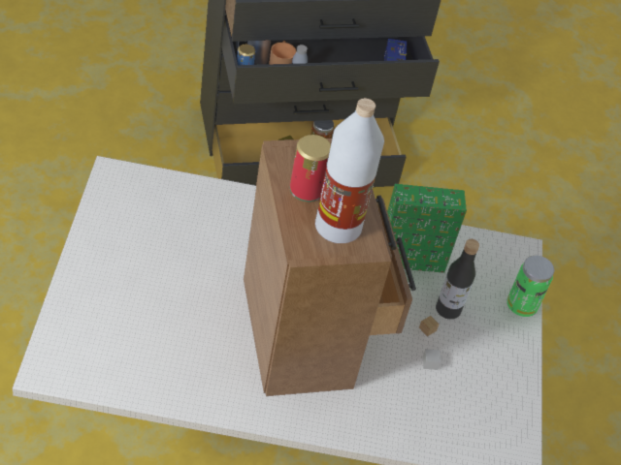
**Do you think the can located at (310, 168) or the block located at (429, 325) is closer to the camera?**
The can.

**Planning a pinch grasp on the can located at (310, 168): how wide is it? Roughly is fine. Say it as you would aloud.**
Six centimetres.

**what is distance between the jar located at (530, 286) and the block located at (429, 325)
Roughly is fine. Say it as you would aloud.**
Twenty-four centimetres.

